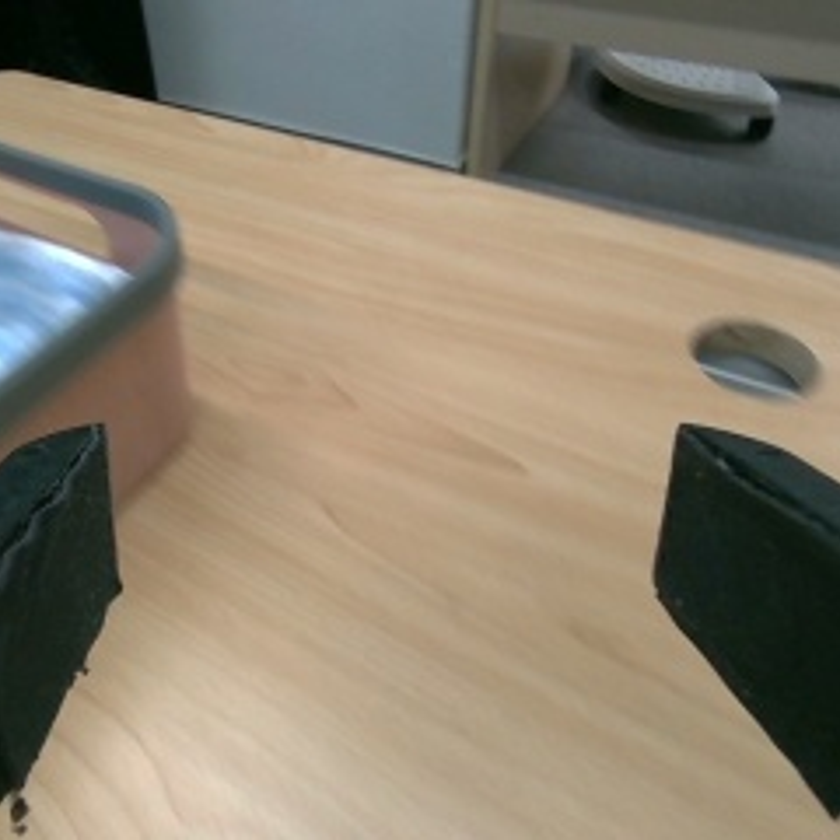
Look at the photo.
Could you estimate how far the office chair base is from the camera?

154.8 centimeters

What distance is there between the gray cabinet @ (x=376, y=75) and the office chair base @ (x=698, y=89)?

68.9 centimeters

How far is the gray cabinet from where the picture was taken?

139.7 centimeters

